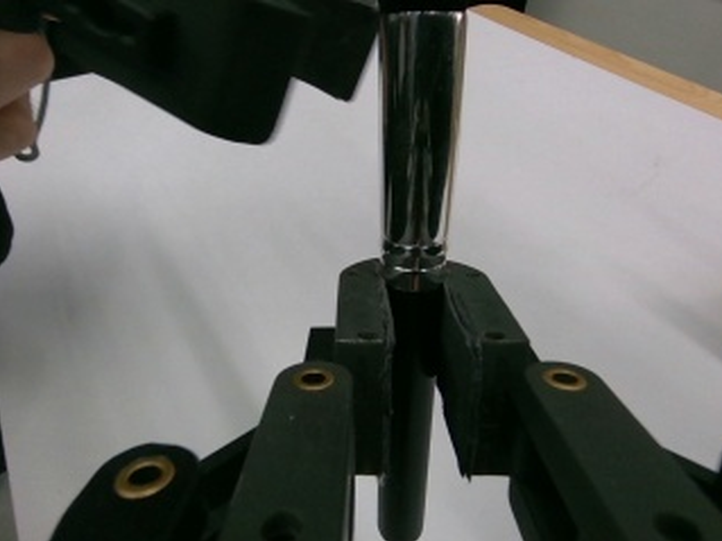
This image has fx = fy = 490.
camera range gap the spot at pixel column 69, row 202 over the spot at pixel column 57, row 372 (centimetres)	8.6
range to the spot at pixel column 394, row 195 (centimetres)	8.7
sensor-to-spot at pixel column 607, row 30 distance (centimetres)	142.2
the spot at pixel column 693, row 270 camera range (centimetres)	26.6
